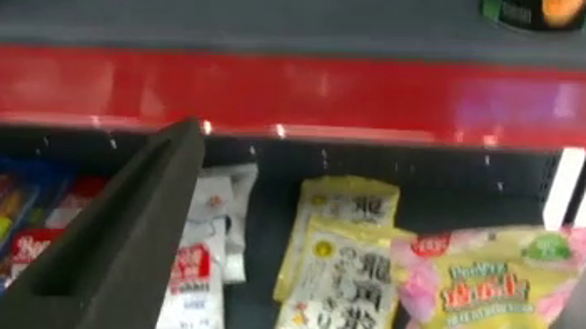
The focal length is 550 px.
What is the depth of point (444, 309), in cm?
51.4
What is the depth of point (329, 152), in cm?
75.4
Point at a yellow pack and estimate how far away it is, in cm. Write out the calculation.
Position in the image: (339, 306)
Edges: (292, 284), (394, 310)
Size in pixels = sqrt((394 - 292)**2 + (310 - 284)**2) = 105 px
Physical size ~ 12.0 cm
Distance from the camera = focal length * physical size / size in pixels = 550 * 12.0 / 105 = 62.9 cm
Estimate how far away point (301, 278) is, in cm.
63.9
